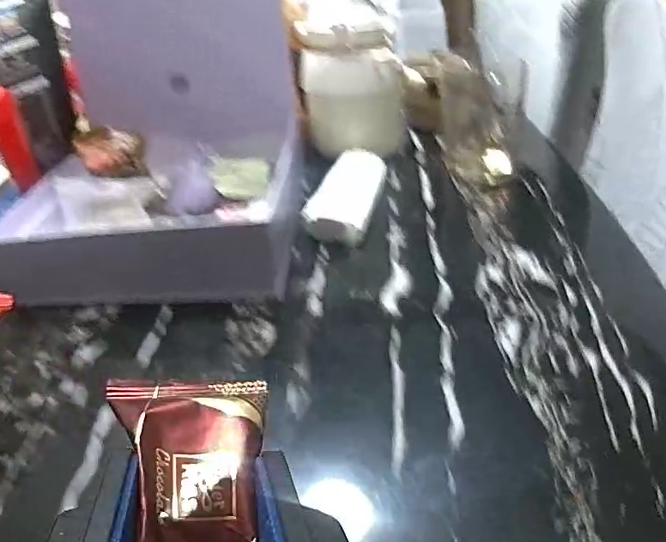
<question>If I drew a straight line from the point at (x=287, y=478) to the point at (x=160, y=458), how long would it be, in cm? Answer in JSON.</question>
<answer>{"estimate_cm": 2.9}</answer>
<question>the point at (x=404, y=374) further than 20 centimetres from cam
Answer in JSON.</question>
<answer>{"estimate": true}</answer>
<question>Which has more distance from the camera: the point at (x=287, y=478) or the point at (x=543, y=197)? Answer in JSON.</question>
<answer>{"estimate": "point at (x=543, y=197)"}</answer>
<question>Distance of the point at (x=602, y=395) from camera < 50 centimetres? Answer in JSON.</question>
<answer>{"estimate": true}</answer>
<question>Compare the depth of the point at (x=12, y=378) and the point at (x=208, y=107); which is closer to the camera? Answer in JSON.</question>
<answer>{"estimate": "point at (x=12, y=378)"}</answer>
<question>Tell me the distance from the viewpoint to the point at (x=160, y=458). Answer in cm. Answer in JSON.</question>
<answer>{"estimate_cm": 10.8}</answer>
